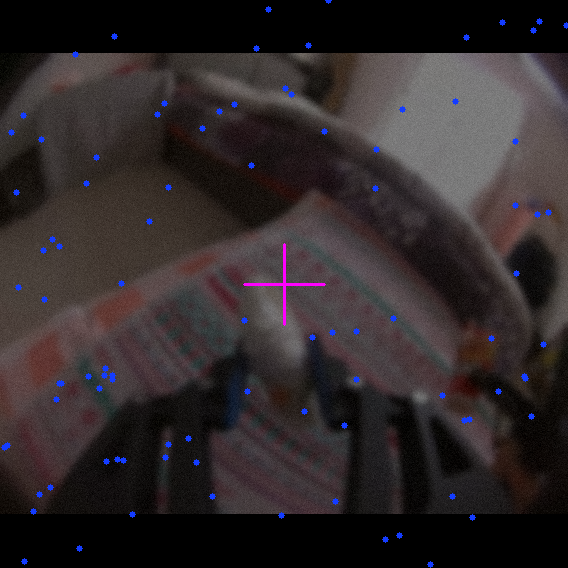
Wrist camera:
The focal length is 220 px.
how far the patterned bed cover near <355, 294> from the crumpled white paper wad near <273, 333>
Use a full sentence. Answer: The estimated distance from the crumpled white paper wad near <273, 333> to the patterned bed cover near <355, 294> is 0.216m.
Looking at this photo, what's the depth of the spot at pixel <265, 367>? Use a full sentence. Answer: Relative to the camera, the spot at pixel <265, 367> sits at a depth of 0.097m.
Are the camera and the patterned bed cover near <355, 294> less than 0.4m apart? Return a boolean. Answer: true
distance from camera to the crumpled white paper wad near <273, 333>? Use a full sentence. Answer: Seen from the camera, the crumpled white paper wad near <273, 333> lies at a depth of 0.096m.
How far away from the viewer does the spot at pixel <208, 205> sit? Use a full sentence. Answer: From the lens, the spot at pixel <208, 205> is about 0.773m away.
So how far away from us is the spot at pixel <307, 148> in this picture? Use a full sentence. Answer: The camera sees the spot at pixel <307, 148> at a depth of 0.487m.
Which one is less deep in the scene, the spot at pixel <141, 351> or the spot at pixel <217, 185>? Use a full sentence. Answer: From the camera's viewpoint, the closer of the spot at pixel <141, 351> and the spot at pixel <217, 185> is the spot at pixel <141, 351>.
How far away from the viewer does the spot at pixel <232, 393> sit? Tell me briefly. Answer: The spot at pixel <232, 393> is at a depth of 0.073m.
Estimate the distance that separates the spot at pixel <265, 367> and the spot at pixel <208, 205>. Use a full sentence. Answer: In the real scene, the spot at pixel <265, 367> and the spot at pixel <208, 205> are separated by 0.810m, point to point.
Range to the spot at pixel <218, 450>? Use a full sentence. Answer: The camera sees the spot at pixel <218, 450> at a depth of 0.134m.
